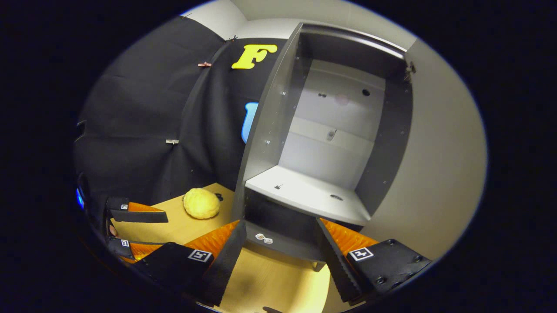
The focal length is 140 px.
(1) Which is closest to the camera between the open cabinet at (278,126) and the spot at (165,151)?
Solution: The open cabinet at (278,126).
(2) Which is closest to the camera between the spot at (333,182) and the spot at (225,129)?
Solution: The spot at (333,182).
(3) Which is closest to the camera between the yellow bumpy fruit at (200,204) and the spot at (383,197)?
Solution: The spot at (383,197).
